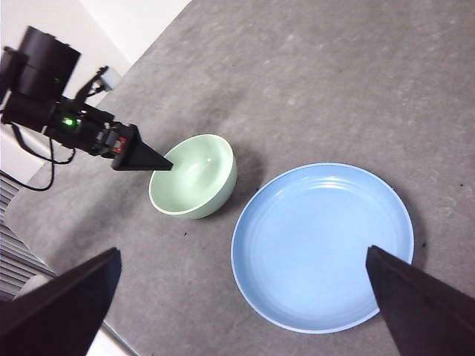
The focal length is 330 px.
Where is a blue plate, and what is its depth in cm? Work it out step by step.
Position in the image: (306, 230)
Edge pixels: (271, 321), (367, 172)
Span in pixels = √((367 - 271)² + (321 - 172)²) = 177 px
Real span ≈ 19.4 cm
Depth = focal length × real span / span in pixels = 330 × 19.4 / 177 = 36.2 cm
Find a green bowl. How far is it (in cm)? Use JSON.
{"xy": [191, 190], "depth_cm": 50.6}
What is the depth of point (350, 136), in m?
0.455
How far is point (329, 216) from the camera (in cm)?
39.9
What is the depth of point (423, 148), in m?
0.401
